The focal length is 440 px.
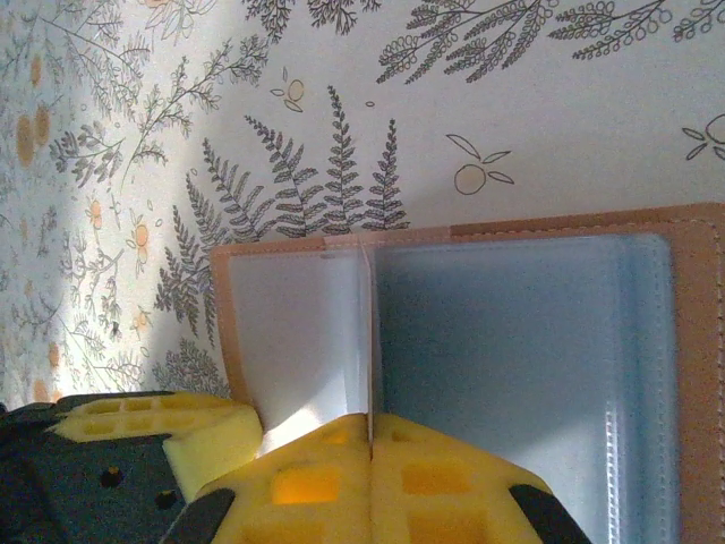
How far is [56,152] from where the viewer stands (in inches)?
11.54

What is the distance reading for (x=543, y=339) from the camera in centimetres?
9.9

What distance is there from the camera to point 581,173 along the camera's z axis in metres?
0.098

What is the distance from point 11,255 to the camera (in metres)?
0.370

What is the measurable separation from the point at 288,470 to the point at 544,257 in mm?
69

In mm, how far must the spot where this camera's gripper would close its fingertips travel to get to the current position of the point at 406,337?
35

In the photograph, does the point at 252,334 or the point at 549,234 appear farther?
the point at 252,334

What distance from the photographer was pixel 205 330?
0.195 m

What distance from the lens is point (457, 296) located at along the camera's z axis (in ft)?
0.368

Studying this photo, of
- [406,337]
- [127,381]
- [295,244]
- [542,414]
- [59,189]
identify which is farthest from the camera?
[59,189]

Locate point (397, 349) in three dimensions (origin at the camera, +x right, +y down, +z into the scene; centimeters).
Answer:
(0.9, 2.2, 12.5)

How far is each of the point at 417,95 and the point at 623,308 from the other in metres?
0.076

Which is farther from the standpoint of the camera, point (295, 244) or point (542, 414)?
point (295, 244)

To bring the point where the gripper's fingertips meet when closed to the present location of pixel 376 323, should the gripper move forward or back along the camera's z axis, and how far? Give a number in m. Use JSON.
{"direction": "forward", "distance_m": 0.033}

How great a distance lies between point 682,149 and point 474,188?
0.146 feet

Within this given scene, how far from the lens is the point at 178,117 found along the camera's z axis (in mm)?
197

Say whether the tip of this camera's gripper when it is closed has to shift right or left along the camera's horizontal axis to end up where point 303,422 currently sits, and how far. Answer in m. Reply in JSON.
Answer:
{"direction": "left", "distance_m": 0.023}

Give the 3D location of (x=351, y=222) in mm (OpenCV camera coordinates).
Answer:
(-4, -15, 140)

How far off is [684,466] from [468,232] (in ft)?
0.220

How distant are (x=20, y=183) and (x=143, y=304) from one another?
21.0cm

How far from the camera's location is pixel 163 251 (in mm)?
213

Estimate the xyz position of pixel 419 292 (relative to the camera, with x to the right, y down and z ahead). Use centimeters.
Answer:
(1.4, 0.6, 11.9)

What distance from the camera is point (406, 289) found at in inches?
4.79

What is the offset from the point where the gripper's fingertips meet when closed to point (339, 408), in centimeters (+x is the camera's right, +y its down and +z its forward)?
(-1.0, 0.8, 4.8)

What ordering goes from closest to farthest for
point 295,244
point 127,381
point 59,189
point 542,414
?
point 542,414, point 295,244, point 127,381, point 59,189

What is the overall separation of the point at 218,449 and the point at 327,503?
0.328ft

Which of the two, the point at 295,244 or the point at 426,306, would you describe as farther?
the point at 295,244
